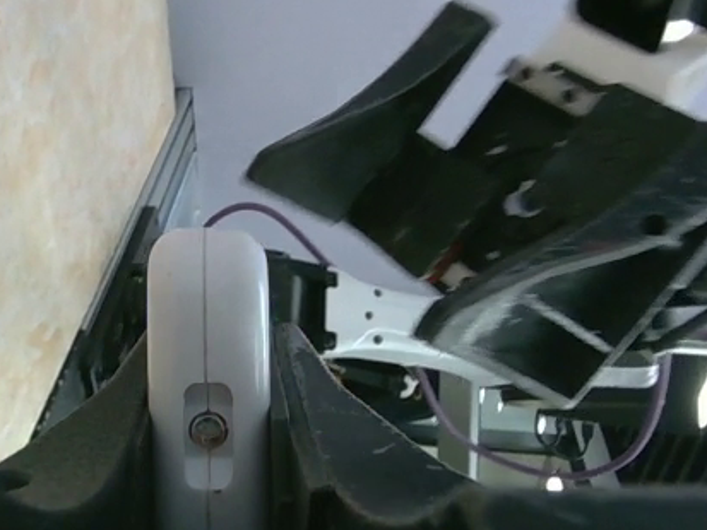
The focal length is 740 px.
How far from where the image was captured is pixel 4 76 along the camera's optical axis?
13.05 inches

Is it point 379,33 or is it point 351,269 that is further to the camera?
point 351,269

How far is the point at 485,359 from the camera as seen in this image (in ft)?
0.76

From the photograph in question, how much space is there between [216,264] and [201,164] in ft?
2.53

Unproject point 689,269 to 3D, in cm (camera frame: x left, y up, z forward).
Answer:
(-10.3, -0.1, 25.3)

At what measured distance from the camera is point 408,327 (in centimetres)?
57.7

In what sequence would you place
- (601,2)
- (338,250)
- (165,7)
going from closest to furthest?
1. (601,2)
2. (165,7)
3. (338,250)

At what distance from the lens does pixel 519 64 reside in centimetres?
30.4

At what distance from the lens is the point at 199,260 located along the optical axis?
99 mm

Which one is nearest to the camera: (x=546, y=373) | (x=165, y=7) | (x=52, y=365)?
(x=546, y=373)

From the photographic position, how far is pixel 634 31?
0.941ft

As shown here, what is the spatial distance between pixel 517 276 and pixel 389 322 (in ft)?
1.15

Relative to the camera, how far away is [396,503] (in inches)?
3.03

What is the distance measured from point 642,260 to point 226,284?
0.19 m

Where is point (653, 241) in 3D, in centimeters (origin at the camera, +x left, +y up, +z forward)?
(-8.7, 0.7, 23.6)

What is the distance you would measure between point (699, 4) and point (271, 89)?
0.56 m

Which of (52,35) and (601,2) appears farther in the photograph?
(52,35)

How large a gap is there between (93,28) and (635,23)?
32.6 centimetres

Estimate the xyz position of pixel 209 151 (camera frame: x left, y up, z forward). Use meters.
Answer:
(0.166, 0.131, 0.831)

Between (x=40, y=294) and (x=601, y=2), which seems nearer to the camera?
(x=601, y=2)

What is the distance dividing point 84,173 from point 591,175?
0.32m

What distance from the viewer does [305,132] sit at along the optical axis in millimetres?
259

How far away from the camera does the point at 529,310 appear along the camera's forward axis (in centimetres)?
23.6
